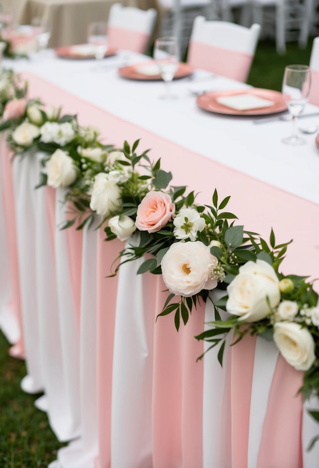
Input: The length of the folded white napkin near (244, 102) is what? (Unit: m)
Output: 0.2 meters
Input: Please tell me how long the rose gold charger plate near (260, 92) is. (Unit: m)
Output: 0.3 meters
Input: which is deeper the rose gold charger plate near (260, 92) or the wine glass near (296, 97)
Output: the rose gold charger plate
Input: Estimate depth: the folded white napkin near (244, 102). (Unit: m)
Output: 2.8 meters
